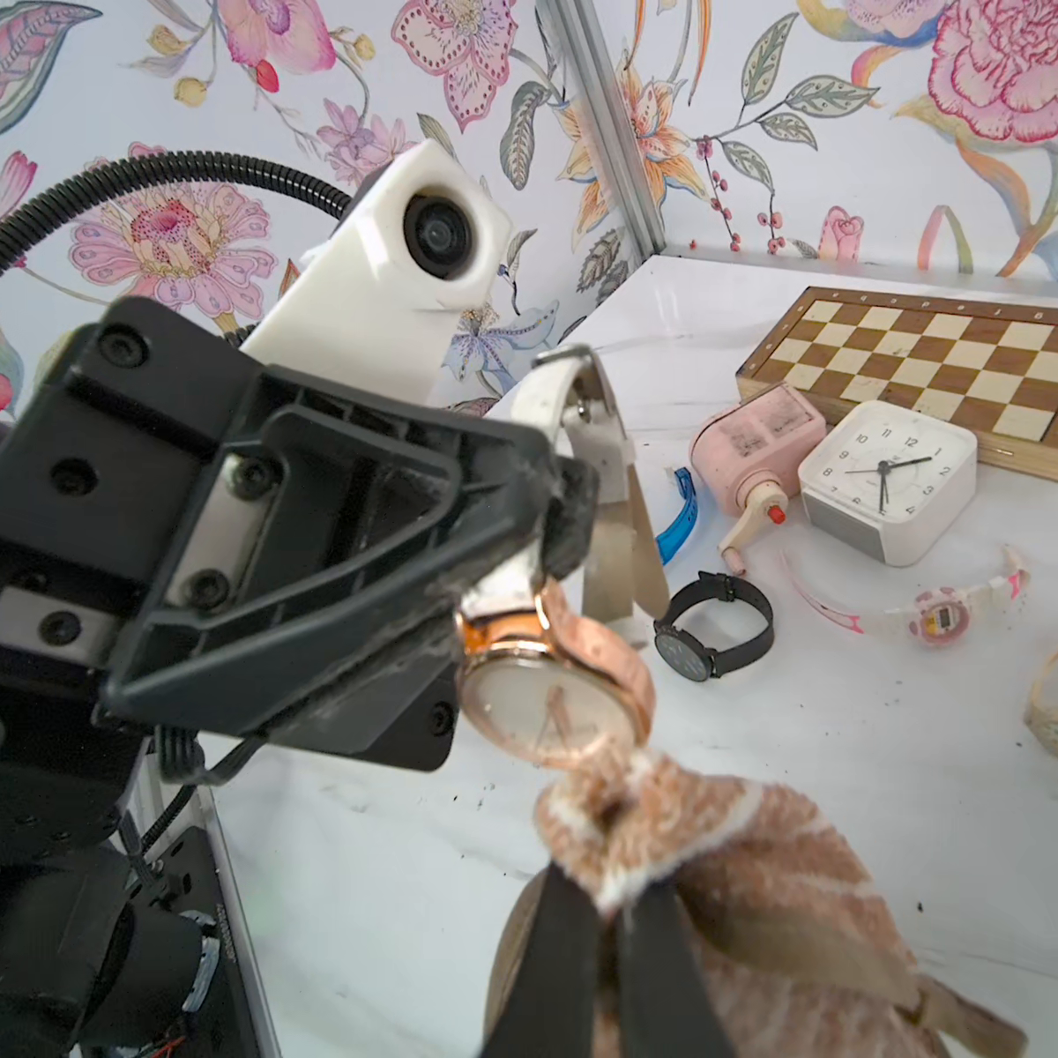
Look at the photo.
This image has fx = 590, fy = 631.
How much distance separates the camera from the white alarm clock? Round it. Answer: 38 centimeters
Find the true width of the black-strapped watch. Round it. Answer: 8 centimeters
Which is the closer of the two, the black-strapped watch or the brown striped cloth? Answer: The brown striped cloth
